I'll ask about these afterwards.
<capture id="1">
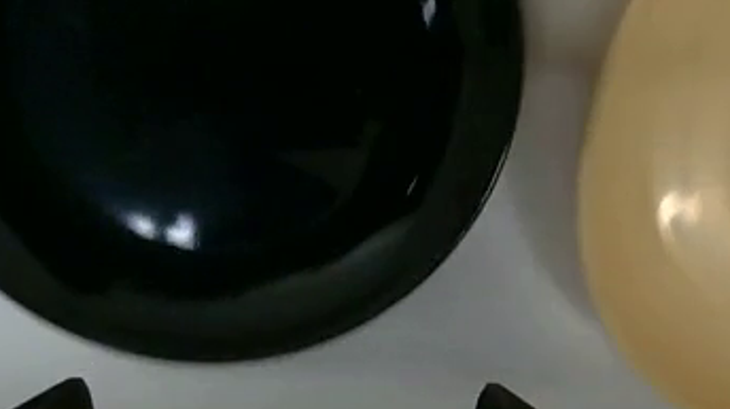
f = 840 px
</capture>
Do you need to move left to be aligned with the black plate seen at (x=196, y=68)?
yes
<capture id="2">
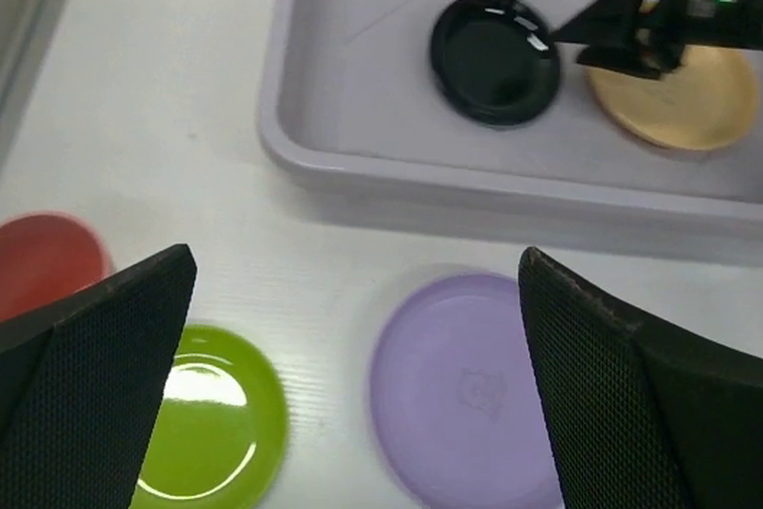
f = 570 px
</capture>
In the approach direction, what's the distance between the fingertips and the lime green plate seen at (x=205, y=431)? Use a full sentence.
The forward distance from the fingertips along the gripper's axis to the lime green plate seen at (x=205, y=431) is 0.048 meters.
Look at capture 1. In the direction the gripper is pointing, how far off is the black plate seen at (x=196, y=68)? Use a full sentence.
Looking down the gripper's axis, the fingertips are behind the black plate seen at (x=196, y=68) by 0.090 meters.
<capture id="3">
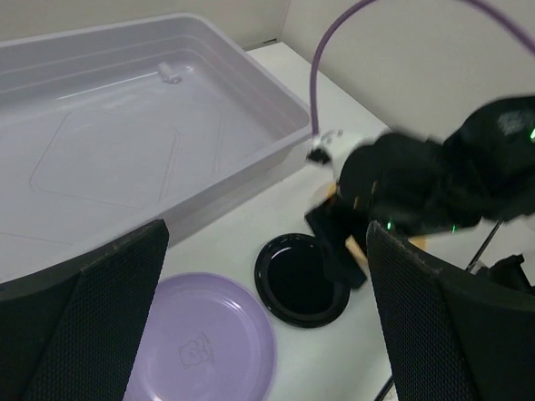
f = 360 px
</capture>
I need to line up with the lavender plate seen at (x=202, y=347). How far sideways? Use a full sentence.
Relative to the jaws, the side-to-side position of the lavender plate seen at (x=202, y=347) is 0.091 meters left.
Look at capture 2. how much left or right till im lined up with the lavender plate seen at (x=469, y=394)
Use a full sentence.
Measured sideways from the fingers, the position of the lavender plate seen at (x=469, y=394) is 0.084 meters right.
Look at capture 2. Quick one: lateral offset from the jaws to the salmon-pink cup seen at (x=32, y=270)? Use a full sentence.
The side offset from the fingertips to the salmon-pink cup seen at (x=32, y=270) works out to 0.238 meters left.
